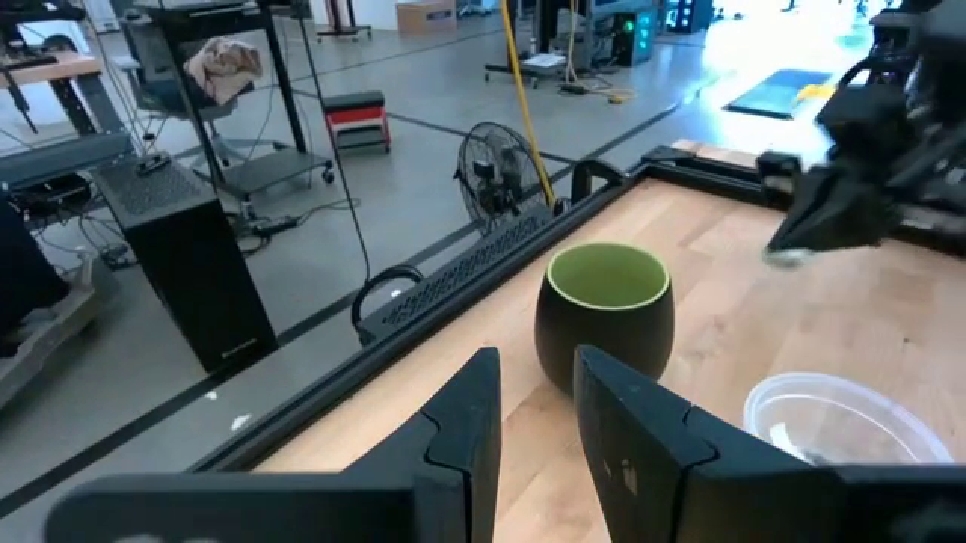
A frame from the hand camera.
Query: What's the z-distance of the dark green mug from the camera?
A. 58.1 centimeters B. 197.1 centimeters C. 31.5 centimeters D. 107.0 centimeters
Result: C. 31.5 centimeters
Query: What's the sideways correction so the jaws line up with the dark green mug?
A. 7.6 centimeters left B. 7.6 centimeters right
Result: B. 7.6 centimeters right
